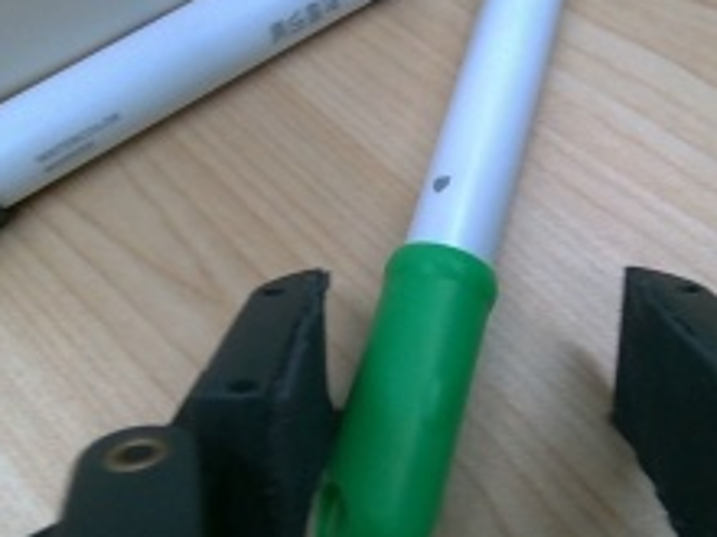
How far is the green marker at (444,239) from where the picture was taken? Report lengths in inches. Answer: It's roughly 4.2 inches from the lens.
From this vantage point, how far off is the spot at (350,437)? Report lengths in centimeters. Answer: The depth is 8.4 centimeters.
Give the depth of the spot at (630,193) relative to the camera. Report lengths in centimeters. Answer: It's about 12.3 centimeters away.
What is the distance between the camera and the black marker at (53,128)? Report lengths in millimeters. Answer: Roughly 119 millimeters.
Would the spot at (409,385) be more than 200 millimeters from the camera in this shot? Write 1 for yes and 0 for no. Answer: 0
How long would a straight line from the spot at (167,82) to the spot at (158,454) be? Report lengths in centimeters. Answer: Best guess: 7.9 centimeters.
